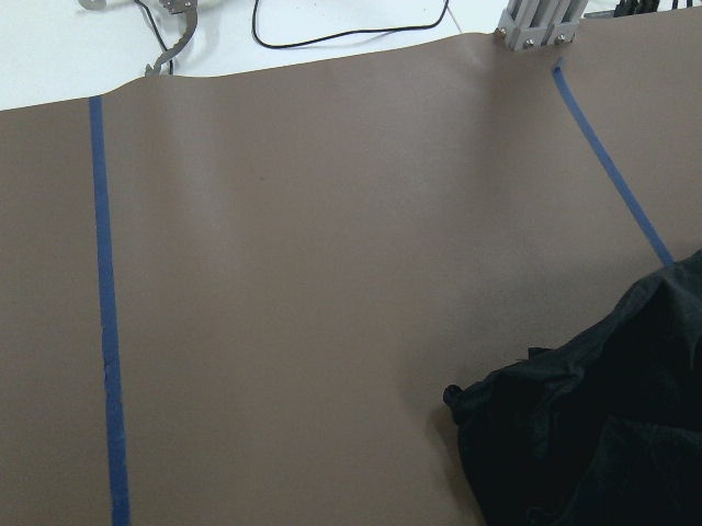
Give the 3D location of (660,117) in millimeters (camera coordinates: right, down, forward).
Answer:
(272, -131, 447)

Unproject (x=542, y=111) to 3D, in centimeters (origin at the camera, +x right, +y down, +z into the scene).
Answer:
(16.6, -13.5, 44.3)

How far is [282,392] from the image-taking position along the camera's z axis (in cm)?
32.4

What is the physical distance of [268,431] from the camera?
1.027 feet

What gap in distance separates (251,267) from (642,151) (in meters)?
0.337

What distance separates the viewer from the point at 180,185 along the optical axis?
15.40 inches

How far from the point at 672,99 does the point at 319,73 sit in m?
0.319

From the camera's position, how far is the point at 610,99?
17.88 inches

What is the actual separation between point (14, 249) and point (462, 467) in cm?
33.8

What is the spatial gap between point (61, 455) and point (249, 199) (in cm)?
20.7

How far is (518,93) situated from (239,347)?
0.324 m

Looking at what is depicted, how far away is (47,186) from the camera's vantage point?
386 mm

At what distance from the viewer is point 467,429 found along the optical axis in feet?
1.009

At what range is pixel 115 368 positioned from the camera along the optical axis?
326 mm

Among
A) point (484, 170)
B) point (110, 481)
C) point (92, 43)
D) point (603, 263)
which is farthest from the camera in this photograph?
point (92, 43)

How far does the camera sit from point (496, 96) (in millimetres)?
448

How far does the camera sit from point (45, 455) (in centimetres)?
30.1

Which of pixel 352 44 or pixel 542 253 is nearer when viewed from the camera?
pixel 542 253

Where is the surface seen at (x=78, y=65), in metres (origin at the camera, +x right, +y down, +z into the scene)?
(-0.313, -0.230, 0.582)

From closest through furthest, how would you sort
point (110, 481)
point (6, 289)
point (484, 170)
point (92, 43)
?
point (110, 481), point (6, 289), point (484, 170), point (92, 43)

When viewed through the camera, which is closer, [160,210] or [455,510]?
[455,510]

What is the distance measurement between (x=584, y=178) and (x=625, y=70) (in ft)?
0.462

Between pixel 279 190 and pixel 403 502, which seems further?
pixel 279 190
